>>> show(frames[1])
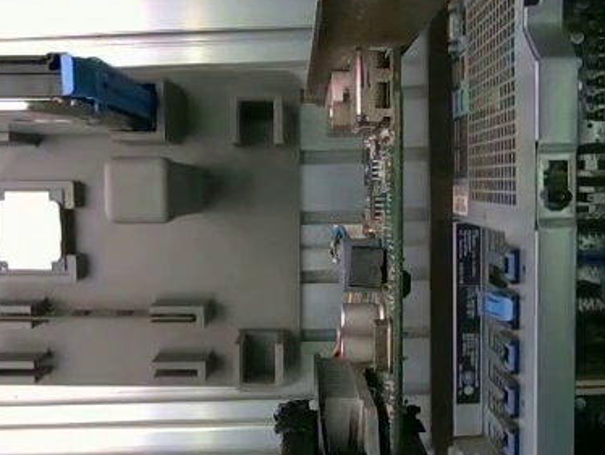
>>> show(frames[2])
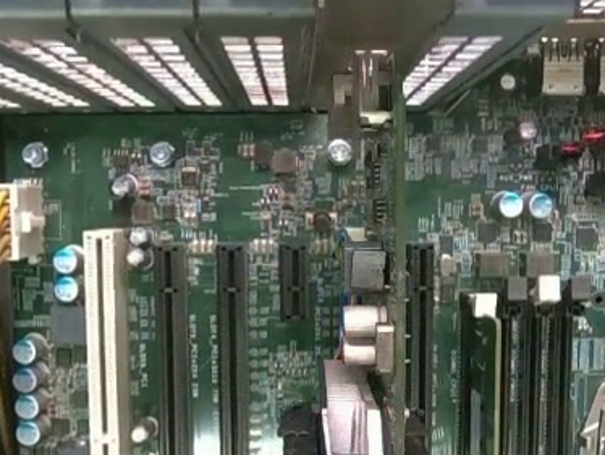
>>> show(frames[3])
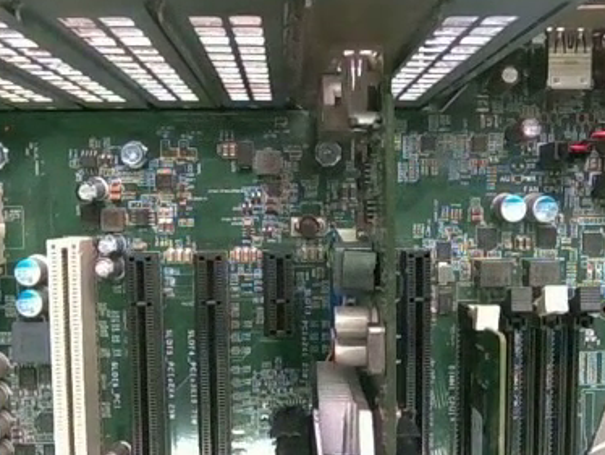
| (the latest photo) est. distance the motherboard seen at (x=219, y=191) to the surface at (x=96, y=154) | 0.039m |
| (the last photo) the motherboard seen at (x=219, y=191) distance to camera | 0.195m |
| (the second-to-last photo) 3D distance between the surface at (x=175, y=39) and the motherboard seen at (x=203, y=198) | 0.097m |
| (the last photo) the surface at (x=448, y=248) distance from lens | 0.196m |
